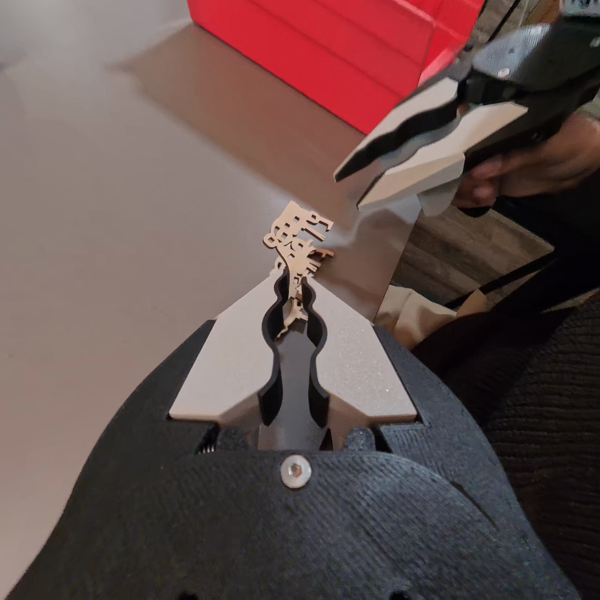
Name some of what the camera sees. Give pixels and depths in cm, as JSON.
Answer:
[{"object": "red box", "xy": [324, 48], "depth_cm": 24.3}]

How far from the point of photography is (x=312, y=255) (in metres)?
0.210

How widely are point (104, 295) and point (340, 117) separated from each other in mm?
299

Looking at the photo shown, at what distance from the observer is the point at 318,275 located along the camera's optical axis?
20.6cm

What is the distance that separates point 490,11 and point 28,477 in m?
4.442

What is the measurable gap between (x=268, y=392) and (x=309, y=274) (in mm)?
103

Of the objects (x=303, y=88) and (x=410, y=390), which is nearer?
(x=410, y=390)

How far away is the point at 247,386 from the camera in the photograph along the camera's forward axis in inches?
2.81

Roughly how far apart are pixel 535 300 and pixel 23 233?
1.599 ft

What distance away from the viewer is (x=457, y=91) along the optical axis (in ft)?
0.586

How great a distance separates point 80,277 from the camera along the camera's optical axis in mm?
168

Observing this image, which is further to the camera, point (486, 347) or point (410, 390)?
point (486, 347)

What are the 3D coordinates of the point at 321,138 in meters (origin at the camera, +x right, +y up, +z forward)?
(0.023, 0.174, 0.271)

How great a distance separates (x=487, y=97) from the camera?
6.69 inches

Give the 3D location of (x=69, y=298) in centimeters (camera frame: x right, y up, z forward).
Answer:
(-14.8, 0.1, 16.2)

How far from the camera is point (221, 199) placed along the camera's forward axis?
0.215 metres

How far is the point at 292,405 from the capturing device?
165 mm
